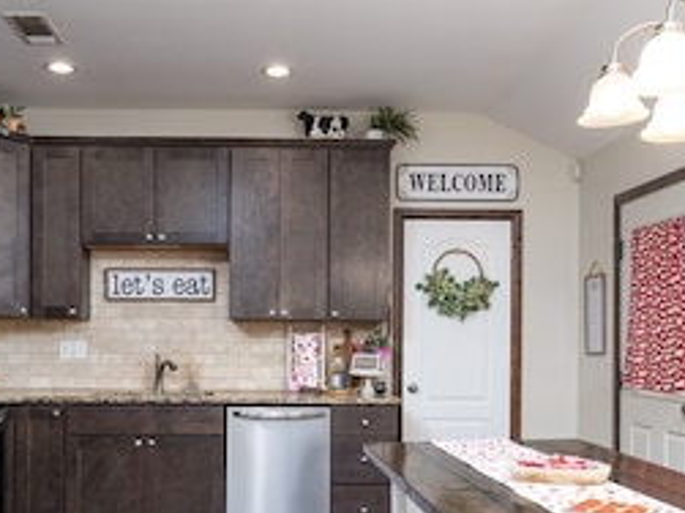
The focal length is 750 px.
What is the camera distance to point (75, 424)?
13.2 feet

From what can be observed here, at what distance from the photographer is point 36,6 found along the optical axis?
3.30m

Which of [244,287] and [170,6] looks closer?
[170,6]

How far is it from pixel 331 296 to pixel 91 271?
1.54m

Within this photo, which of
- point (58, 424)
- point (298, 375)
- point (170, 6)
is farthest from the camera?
point (298, 375)

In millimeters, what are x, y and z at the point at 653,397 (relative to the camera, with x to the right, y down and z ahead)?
(1591, 749, 3987)

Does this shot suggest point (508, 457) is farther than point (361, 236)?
No

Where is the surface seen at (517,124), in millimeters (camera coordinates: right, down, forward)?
(1070, -802, 4960)

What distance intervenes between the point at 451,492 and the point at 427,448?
0.79 m

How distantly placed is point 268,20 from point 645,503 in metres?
2.57

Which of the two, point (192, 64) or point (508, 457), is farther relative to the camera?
point (192, 64)

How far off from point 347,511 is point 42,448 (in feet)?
5.81

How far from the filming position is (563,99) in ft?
14.3

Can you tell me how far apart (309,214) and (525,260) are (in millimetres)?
1469

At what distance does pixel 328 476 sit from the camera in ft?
13.6

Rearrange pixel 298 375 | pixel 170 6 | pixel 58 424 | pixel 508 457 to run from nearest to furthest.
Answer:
pixel 508 457 < pixel 170 6 < pixel 58 424 < pixel 298 375

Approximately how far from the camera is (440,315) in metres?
4.92

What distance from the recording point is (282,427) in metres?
4.12

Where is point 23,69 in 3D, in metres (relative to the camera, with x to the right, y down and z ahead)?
(-1.75, -1.00, 4.04)

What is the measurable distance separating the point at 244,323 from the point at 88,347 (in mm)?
1005

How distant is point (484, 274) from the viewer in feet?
16.4

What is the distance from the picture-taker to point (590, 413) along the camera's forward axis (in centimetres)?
471

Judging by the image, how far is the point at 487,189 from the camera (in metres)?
5.02
